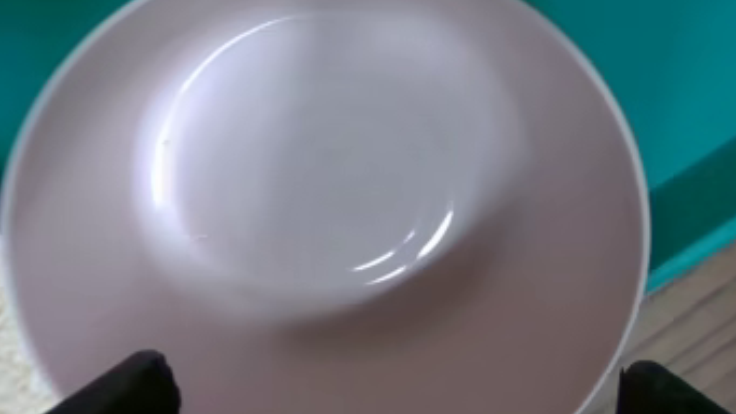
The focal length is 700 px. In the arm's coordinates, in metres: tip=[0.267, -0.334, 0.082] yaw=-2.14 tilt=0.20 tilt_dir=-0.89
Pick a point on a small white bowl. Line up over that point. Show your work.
Small white bowl: at (322, 201)
Going straight down, the gripper lands at: (375, 198)
Error right in the image ≈ -0.012 m
Error up in the image ≈ -0.001 m
Image right, in the arm's axes = (cos(yaw), sin(yaw)) = (cos(-2.14), sin(-2.14)) = (-0.539, -0.842)
Image up, in the arm's axes = (-sin(yaw), cos(yaw)) = (0.842, -0.539)
Move = error right * image right + error up * image up = -0.012 * (-0.539, -0.842) + (-0.001) * (0.842, -0.539) = (0.006, 0.011) m
New position = tip + move = (0.267, -0.334) + (0.006, 0.011) = (0.273, -0.323) m
Length of the move = sqrt(0.006^2 + 0.011^2) = 0.013 m
Already lined up (within 0.02 m)? 0.013 < 0.02, so yes
